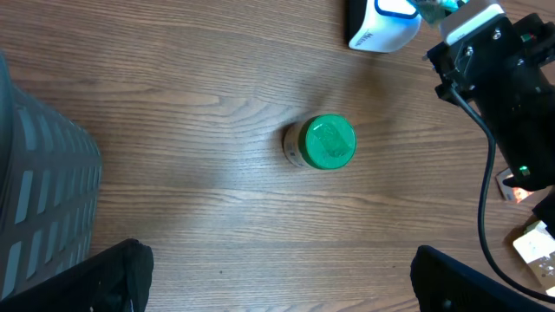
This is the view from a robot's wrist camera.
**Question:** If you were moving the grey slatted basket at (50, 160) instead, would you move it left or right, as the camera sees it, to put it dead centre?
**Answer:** right

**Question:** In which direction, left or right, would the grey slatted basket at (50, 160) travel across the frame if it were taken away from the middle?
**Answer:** left

